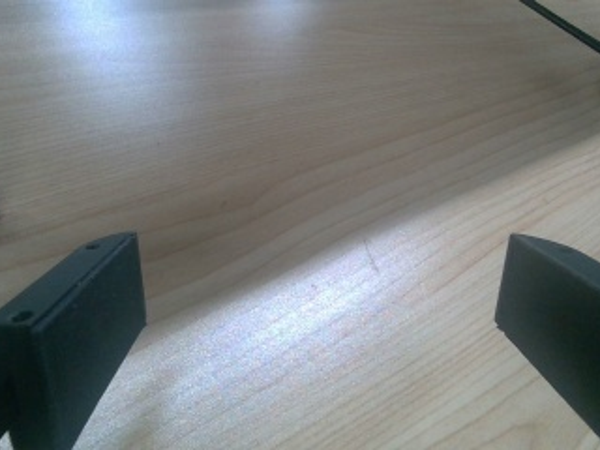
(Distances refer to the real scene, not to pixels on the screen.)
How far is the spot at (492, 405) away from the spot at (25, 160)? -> 19.5 centimeters.
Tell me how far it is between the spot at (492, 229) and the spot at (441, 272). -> 4.3 centimeters.
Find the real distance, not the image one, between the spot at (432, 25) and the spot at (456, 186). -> 19.2 centimeters.
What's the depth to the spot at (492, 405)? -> 13.6 centimeters.
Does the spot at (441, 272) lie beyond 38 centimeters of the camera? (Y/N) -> N.
